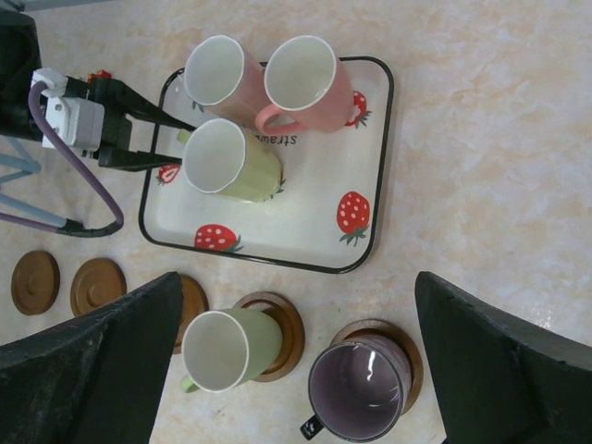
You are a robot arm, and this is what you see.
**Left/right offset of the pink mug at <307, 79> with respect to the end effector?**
right 0.003 meters

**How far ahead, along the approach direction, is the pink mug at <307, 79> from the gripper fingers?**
approx. 0.330 meters

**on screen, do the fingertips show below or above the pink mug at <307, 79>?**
below

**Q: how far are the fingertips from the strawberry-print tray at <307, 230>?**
approx. 0.353 meters

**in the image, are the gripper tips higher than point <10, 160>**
no

